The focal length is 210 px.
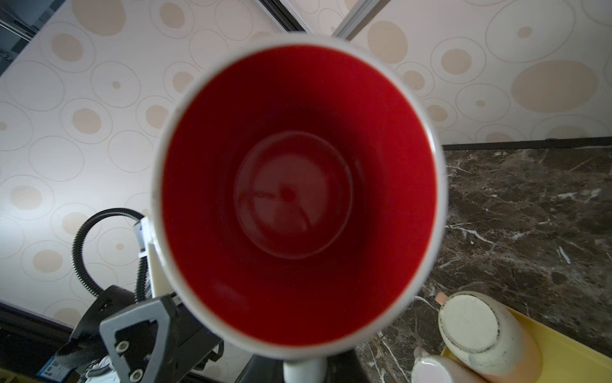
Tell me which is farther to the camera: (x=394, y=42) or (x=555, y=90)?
(x=394, y=42)

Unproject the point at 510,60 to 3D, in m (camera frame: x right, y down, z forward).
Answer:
(0.366, -0.215, 0.382)

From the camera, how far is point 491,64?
1.332 feet

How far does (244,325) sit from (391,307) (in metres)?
0.043

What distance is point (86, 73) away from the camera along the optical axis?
0.526 meters

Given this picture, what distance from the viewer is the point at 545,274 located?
319mm

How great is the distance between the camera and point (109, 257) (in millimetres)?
589

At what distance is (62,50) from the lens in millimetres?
507

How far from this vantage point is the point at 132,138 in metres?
0.572

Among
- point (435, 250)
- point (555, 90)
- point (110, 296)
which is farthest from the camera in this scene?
point (555, 90)

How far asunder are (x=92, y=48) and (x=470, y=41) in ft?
2.763

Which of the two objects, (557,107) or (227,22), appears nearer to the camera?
(557,107)

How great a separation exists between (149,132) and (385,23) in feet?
2.112

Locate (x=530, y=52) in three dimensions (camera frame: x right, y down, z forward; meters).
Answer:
(0.374, -0.212, 0.355)

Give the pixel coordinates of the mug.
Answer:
[298, 192]

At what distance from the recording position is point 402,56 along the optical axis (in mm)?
517

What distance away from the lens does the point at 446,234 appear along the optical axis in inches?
18.54
